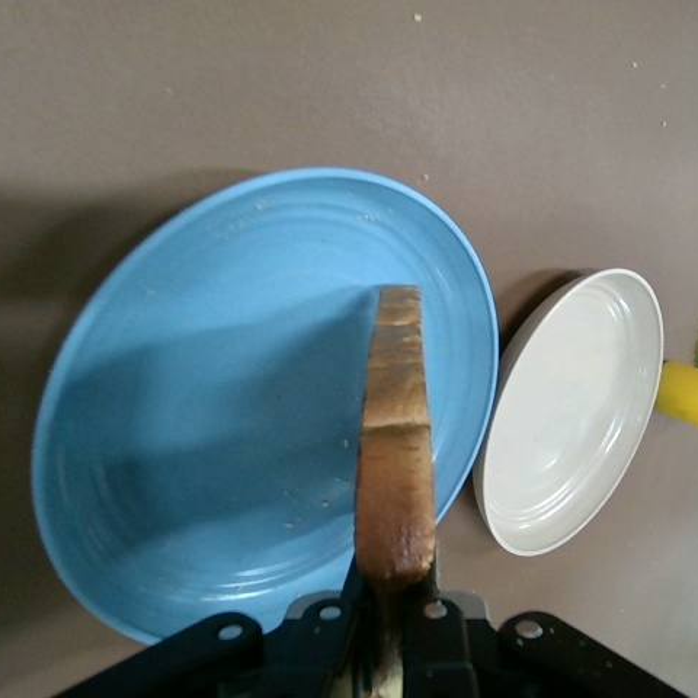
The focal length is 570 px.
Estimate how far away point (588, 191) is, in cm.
34.9
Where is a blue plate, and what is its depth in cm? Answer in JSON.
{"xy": [195, 447], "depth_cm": 21.1}
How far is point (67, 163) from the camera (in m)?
0.165
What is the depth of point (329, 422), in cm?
25.3
